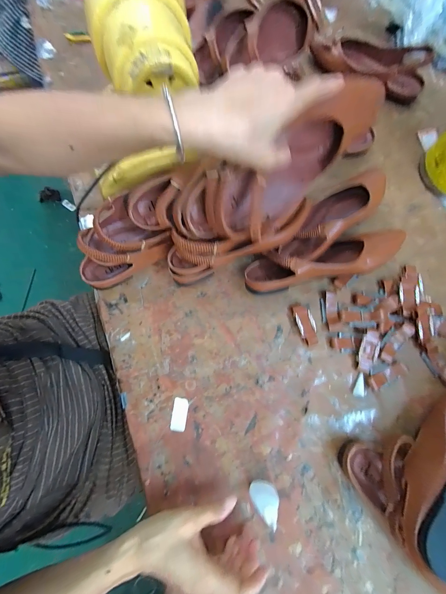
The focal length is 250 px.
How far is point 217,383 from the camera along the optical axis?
367 mm

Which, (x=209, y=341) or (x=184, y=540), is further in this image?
(x=209, y=341)

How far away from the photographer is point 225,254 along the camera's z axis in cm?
34.0

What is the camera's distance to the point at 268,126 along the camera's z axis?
22.1cm

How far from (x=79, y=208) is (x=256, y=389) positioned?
41.9 centimetres

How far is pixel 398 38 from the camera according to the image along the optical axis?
481 millimetres

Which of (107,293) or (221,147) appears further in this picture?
(107,293)

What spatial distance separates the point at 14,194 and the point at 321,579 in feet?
5.397

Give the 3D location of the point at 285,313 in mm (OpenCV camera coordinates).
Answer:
(99, 26, 390)

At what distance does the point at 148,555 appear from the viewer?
25.4 centimetres

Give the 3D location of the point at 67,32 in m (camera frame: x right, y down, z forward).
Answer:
(-0.323, -0.551, 0.515)

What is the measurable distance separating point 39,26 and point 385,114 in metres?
0.749

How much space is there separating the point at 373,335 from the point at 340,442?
161mm

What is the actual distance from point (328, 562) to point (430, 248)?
19.10 inches

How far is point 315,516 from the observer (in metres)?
0.326

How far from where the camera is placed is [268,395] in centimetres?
36.2

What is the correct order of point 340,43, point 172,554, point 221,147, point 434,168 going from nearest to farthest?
point 221,147 < point 172,554 < point 434,168 < point 340,43

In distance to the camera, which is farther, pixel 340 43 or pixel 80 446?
pixel 340 43

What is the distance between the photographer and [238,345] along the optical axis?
0.381 meters

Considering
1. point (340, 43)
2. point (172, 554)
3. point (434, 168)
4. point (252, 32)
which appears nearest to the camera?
point (172, 554)

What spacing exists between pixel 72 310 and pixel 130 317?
0.487ft

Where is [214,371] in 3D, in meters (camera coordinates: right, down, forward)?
(-0.013, 0.112, 0.372)

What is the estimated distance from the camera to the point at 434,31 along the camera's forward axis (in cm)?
49.0
